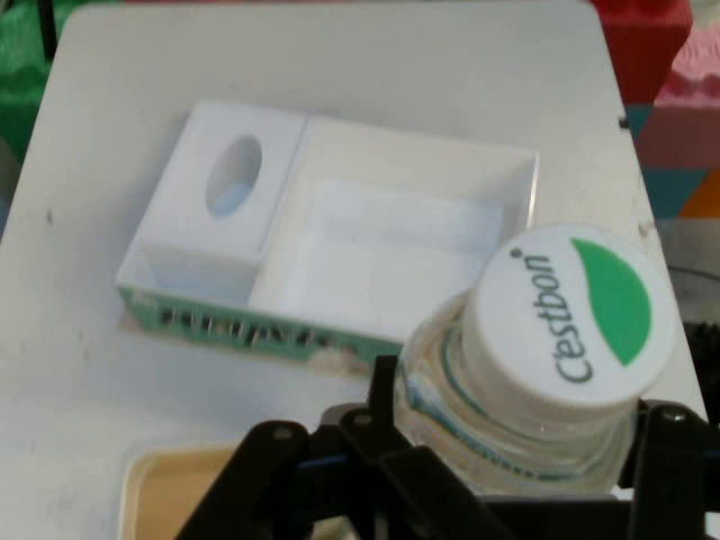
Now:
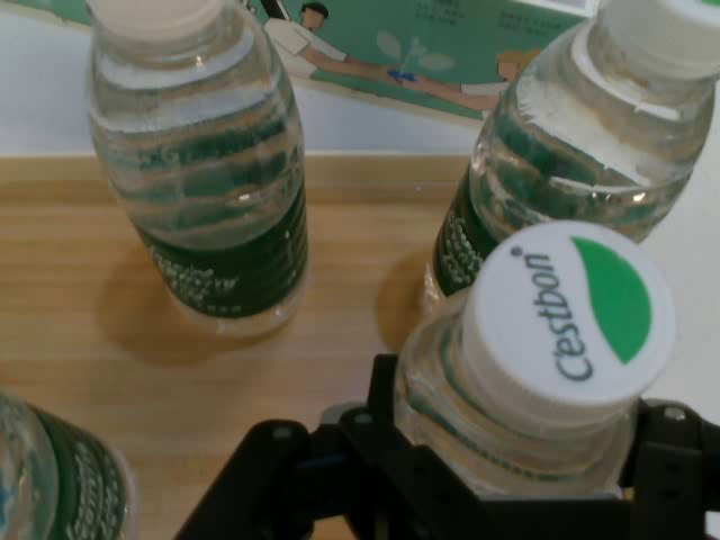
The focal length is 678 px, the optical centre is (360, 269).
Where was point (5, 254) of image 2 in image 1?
[165, 516]
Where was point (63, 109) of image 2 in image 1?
[193, 408]
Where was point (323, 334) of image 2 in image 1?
out of view
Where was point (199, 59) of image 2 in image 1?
hidden
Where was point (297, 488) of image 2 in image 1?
moved
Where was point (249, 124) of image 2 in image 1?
hidden
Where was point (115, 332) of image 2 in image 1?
out of view
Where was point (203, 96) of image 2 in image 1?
hidden
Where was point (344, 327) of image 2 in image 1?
out of view
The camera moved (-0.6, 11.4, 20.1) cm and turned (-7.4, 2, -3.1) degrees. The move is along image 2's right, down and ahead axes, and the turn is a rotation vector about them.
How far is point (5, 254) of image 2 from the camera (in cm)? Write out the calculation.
Match in image 1: (165, 516)
Lens distortion: small
Without the rotation = (165, 516) rotated by (7.4, -2, 3.1) degrees = (136, 412)
Disparity in y = 412 − 254 = 158 px
Pixels from centre = 412 − 269 = 143 px
Depth = (focal length × move down − pixels from centre × move ahead) / disparity = (678 × 11.4 − 143 × 20.1) / 158 = (7729.2 − 2874.3) / 158 = 4854.9 / 158 = 30.7 cm
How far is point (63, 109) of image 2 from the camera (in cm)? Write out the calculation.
Match in image 1: (193, 408)
Lens distortion: small
Without the rotation = (193, 408) rotated by (7.4, -2, 3.1) degrees = (166, 310)
Disparity in y = 310 − 109 = 201 px
Pixels from centre = 310 − 269 = 41 px
Depth = (focal length × move down − pixels from centre × move ahead) / disparity = (678 × 11.4 − 41 × 20.1) / 201 = (7729.2 − 824.1) / 201 = 6905.1 / 201 = 34.4 cm
